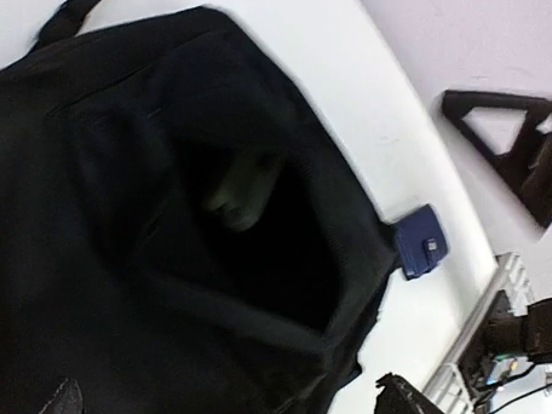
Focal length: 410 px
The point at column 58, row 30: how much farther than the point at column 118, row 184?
The point at column 58, row 30 sits 10.0 cm further back.

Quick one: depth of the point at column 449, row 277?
Approximately 56.0 cm.

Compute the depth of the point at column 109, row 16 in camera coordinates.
35.8 cm from the camera.

